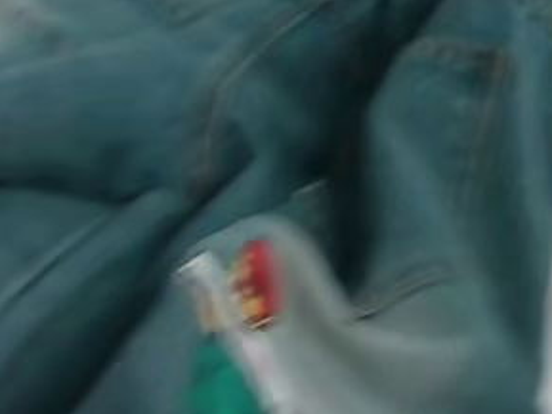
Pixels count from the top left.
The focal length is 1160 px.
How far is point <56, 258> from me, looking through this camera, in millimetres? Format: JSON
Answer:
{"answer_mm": 293}
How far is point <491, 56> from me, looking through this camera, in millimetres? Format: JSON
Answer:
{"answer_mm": 445}
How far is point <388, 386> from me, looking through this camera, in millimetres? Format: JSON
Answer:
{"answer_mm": 346}
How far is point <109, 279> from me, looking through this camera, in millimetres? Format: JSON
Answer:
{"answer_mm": 300}
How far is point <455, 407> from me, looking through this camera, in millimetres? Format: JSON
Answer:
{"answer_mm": 356}
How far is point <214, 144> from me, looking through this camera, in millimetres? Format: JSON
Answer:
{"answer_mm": 391}
